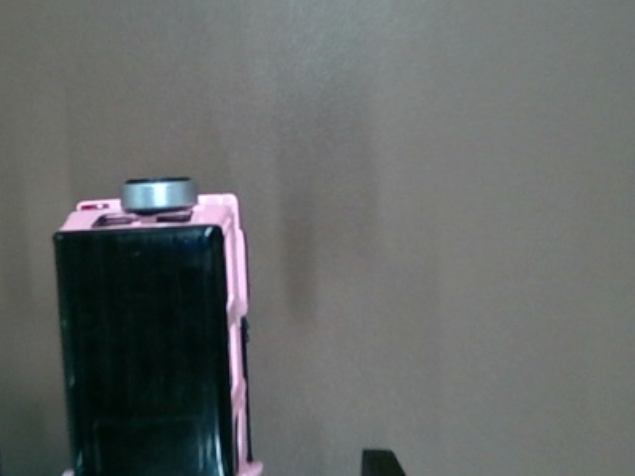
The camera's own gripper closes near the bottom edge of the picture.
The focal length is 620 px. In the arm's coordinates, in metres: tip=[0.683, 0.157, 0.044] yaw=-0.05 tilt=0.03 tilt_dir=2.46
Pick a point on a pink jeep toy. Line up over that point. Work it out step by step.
Pink jeep toy: pixel (150, 260)
Where the gripper would land: (186, 462)
Error right in the image: about -0.004 m
Error up in the image: about 0.058 m
Image right, in the arm's axes = (cos(yaw), sin(yaw)) = (cos(-0.05), sin(-0.05)) = (0.999, -0.050)
Image up, in the arm's axes = (-sin(yaw), cos(yaw)) = (0.050, 0.999)
Move = error right * image right + error up * image up = -0.004 * (0.999, -0.050) + 0.058 * (0.050, 0.999) = (-0.001, 0.058) m
Goal = tip + move = (0.683, 0.157) + (-0.001, 0.058) = (0.682, 0.215) m
Length of the move = sqrt((-0.001)^2 + 0.058^2) = 0.058 m
Lined up already (within 0.02 m)? 0.058 >= 0.02, so no
